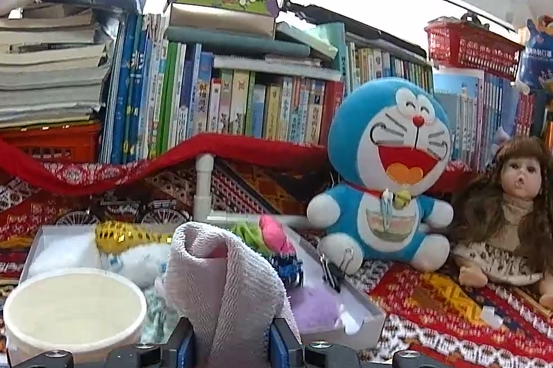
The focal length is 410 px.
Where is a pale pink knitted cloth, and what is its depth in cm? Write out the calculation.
Pixel: (224, 300)
Edge pixels: (181, 316), (286, 295)
Apparent size = √((286 − 181)² + (316 − 295)²) = 107 px
Real size ≈ 3.7 cm
Depth = focal length × real size ÷ apparent size = 410 × 3.7 ÷ 107 = 14.2 cm
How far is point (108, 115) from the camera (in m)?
0.521
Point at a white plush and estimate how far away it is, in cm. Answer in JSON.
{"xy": [138, 262], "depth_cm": 33.4}
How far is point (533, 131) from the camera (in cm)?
70.0
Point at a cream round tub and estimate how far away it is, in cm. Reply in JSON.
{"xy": [75, 311], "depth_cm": 21.8}
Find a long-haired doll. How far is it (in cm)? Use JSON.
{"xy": [515, 208], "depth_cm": 48.6}
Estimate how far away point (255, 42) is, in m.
0.554
